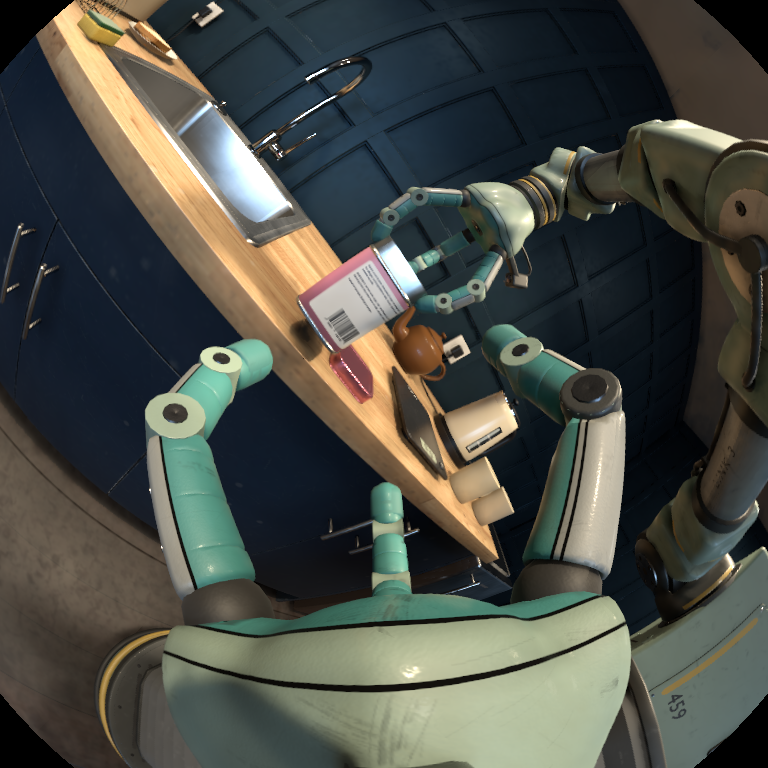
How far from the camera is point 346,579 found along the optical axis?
78.5cm

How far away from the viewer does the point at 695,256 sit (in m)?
0.811

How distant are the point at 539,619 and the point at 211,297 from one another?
1.069ft

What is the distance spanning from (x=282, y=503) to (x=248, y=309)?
0.399m

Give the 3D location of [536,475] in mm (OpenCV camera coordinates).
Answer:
(907, 544, 1551)

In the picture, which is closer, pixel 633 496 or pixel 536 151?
pixel 536 151

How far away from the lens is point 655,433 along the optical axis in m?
1.578

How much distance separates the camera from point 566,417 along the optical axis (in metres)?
0.068

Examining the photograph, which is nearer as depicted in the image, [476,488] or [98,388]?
[98,388]

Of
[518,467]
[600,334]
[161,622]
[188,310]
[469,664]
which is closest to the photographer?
[469,664]

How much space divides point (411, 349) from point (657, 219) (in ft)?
4.177

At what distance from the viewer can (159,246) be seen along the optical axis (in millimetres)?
249

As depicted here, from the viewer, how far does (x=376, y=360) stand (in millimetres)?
593

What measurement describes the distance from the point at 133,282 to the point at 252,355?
331 millimetres

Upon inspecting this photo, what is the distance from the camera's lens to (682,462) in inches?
53.64

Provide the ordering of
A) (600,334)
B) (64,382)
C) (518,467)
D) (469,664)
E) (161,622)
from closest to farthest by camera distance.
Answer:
1. (469,664)
2. (64,382)
3. (161,622)
4. (600,334)
5. (518,467)

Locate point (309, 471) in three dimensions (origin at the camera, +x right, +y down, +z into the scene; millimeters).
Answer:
(-124, 146, 470)

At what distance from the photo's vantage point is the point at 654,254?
828 mm

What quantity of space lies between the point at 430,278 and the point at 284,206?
494 millimetres

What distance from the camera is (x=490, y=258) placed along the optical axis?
25.9cm

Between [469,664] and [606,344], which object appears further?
[606,344]

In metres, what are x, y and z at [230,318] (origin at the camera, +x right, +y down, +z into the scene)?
(-0.158, -0.068, 0.274)

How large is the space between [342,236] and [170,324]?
631 mm
